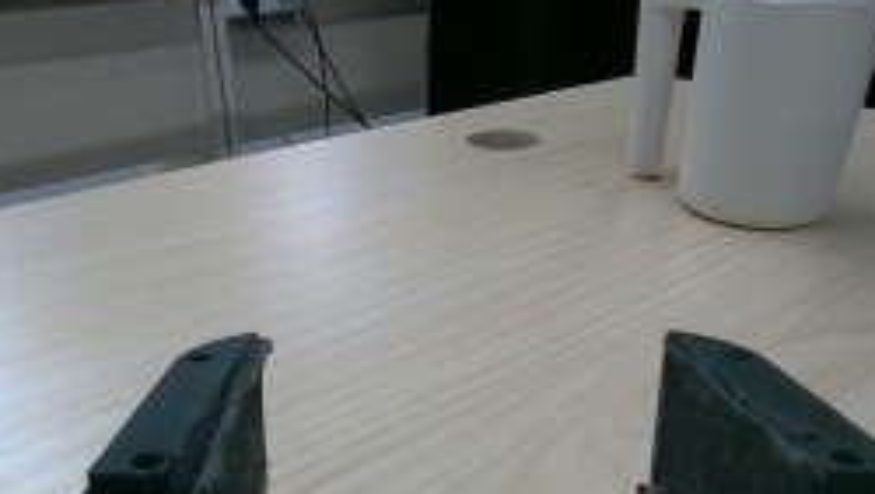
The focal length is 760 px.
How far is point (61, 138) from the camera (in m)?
1.453
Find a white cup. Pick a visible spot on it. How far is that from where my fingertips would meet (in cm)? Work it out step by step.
Where the fingertips would meet: pixel (466, 383), depth ≈ 11.4 cm
White cup: pixel (792, 36), depth ≈ 30.2 cm
Forward = object depth − fingertip depth = 30.2 − 11.4 = 18.8 cm
Right of the fingertips ≈ 14.7 cm
Down from the fingertips ≈ -12.6 cm
Distance = √(forward² + right² + down²) = √(18.8² + 14.7² + (-12.6)²) = 27.0 cm
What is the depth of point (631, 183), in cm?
41.5
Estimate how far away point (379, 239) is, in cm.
35.1
